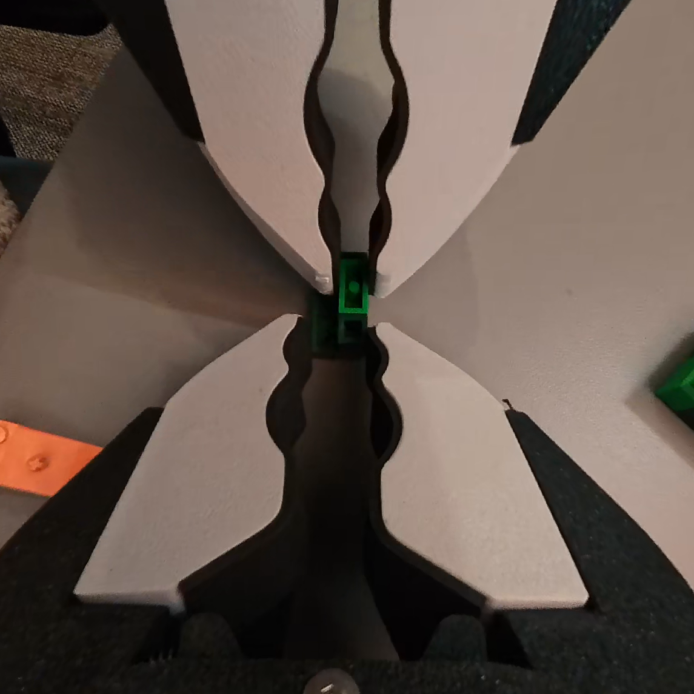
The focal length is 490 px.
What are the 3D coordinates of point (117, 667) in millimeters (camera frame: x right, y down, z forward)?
(-26, 36, 54)

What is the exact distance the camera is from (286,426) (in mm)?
100

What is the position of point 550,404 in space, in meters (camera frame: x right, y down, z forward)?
(0.060, 0.017, 0.147)

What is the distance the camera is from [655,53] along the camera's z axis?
0.186m

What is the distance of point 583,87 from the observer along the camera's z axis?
18.1 cm

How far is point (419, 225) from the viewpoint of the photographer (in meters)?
0.112

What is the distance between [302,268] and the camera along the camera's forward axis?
0.421 ft

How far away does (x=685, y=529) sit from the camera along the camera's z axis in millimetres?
138

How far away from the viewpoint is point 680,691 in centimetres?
5.4

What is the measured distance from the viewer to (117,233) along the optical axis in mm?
157

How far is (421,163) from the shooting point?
0.331 ft
